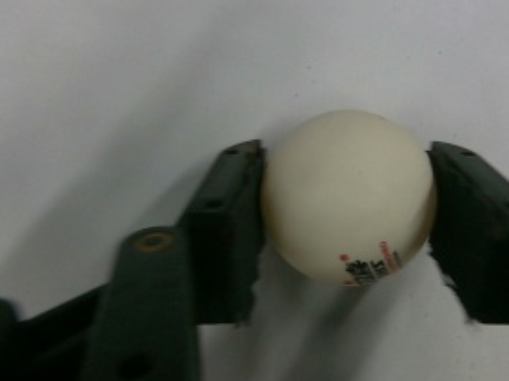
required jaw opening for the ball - 3.5 cm
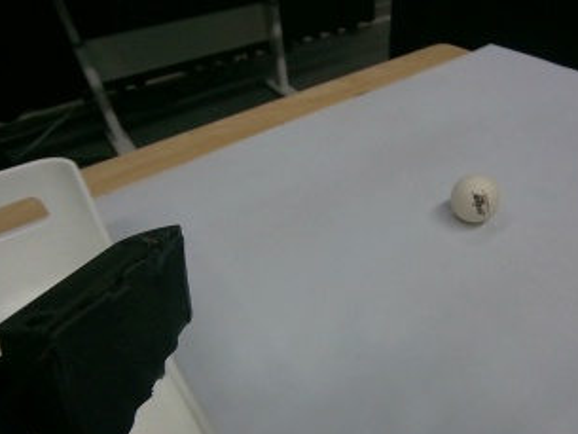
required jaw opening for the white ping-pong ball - 3.8 cm
